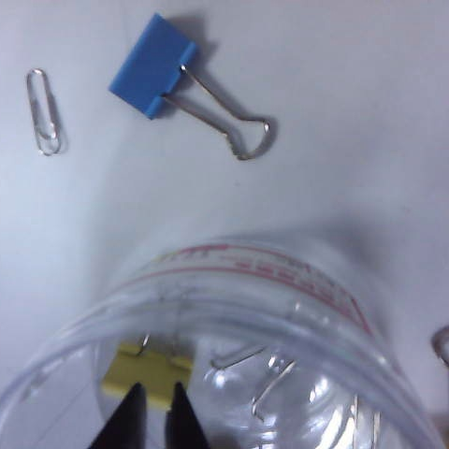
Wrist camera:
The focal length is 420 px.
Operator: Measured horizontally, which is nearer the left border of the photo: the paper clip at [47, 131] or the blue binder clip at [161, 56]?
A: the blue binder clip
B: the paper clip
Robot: B
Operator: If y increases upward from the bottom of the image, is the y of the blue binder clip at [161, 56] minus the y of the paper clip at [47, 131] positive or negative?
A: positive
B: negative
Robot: A
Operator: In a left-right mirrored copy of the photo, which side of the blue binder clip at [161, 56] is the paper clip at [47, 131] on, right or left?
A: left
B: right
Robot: B
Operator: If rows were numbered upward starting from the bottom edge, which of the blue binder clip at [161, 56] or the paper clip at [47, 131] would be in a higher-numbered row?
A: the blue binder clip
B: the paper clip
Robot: A
